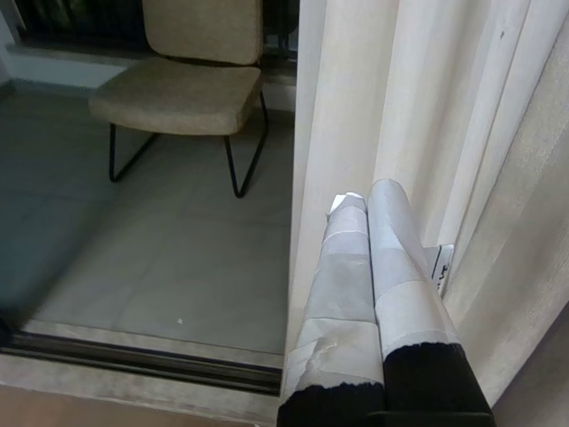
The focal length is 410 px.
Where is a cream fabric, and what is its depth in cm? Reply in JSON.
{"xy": [197, 29], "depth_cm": 180.2}
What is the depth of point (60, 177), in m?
1.807
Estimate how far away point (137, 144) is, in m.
2.026
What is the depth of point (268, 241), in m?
1.639
